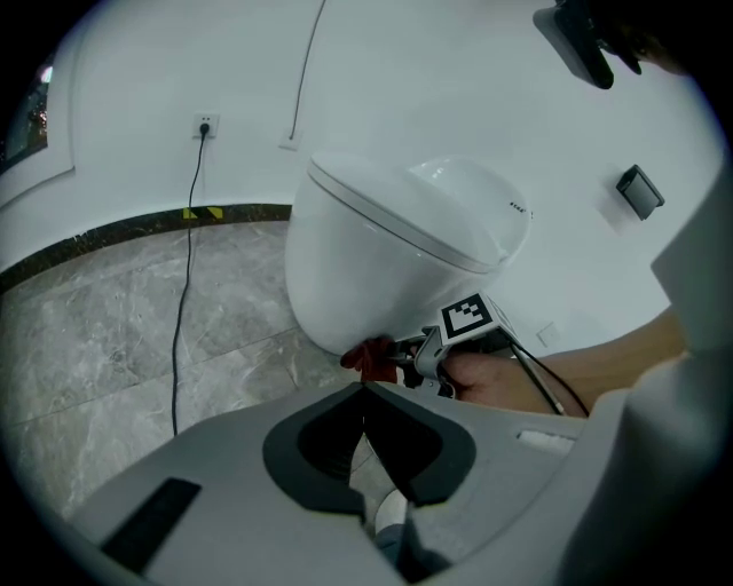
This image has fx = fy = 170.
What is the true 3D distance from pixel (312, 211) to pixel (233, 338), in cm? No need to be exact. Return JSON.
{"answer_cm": 40}
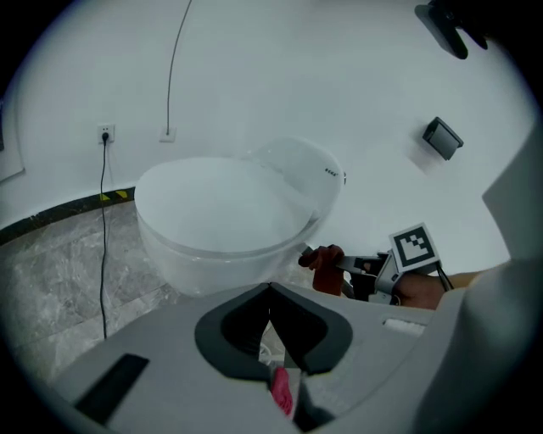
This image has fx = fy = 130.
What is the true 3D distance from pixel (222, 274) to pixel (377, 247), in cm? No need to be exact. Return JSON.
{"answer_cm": 83}
